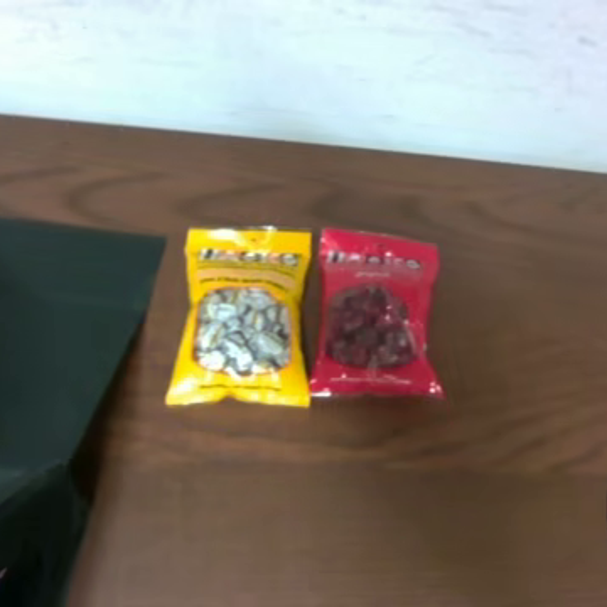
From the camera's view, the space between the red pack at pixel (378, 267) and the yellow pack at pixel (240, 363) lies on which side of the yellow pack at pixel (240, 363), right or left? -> Right
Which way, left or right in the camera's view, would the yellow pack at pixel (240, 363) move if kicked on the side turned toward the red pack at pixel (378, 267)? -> Left
